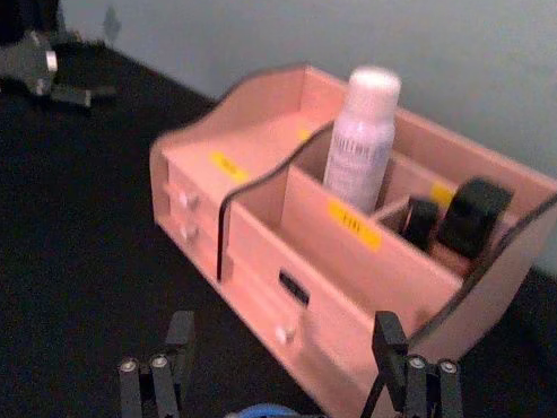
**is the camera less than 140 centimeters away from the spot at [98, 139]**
Yes

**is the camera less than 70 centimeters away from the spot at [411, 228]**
Yes

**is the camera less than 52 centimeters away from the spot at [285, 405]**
Yes

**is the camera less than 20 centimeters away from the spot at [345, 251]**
No

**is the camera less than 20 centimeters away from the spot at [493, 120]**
No

